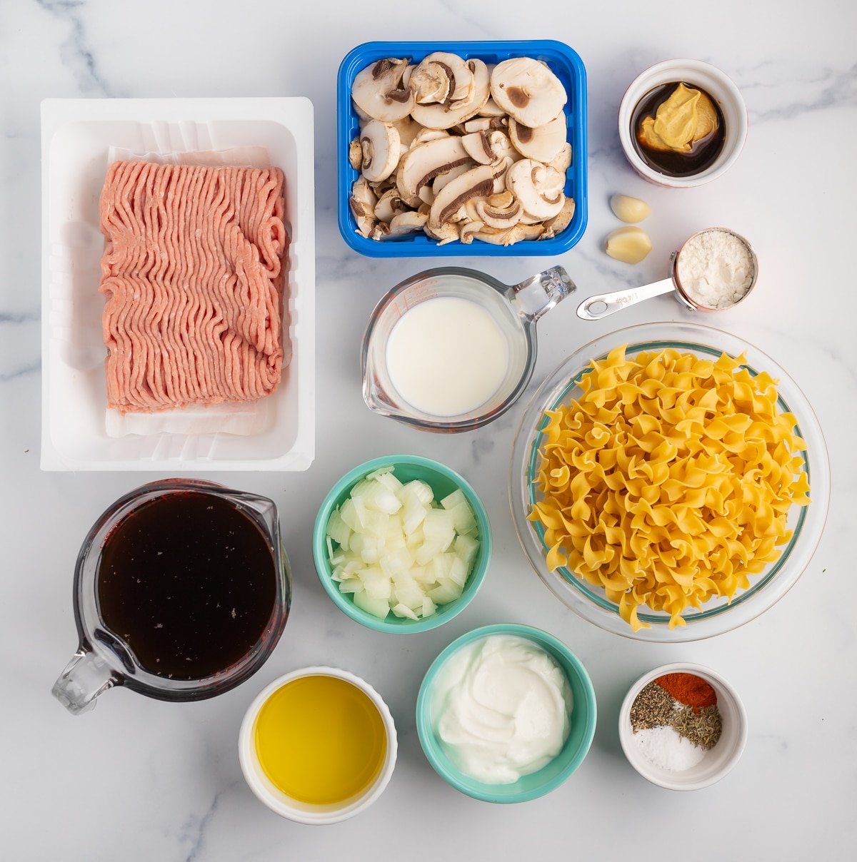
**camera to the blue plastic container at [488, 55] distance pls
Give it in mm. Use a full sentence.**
Relative to the camera, the blue plastic container at [488, 55] sits at a depth of 639 mm.

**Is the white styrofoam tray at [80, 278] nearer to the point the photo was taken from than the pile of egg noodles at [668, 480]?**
no

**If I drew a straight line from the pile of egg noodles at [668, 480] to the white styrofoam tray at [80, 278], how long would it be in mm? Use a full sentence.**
Between the pile of egg noodles at [668, 480] and the white styrofoam tray at [80, 278], the distance is 370 mm.

